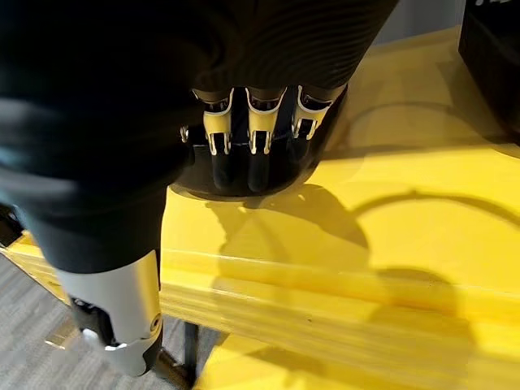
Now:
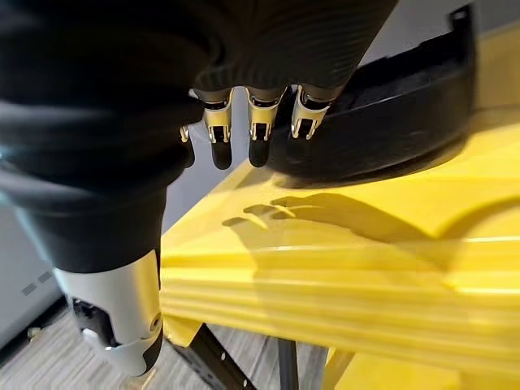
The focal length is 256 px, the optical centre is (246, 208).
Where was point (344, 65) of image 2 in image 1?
on the gripper
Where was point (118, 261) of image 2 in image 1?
on the gripper
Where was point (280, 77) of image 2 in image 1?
on the gripper
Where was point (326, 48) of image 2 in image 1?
on the gripper
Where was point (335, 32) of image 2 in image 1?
on the gripper
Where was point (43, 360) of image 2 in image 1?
out of view
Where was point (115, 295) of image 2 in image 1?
on the gripper
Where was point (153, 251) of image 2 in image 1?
on the gripper
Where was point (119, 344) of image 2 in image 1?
on the gripper
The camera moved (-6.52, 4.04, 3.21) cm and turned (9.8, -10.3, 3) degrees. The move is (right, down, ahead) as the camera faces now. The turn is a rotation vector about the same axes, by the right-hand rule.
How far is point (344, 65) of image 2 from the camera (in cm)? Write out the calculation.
Same point in image 1: it moves with the camera, so can't triangulate
Depth by eye ~ 8.6 cm
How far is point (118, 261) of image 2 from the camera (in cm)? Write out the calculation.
Same point in image 1: it moves with the camera, so can't triangulate
Depth by eye ~ 6.8 cm
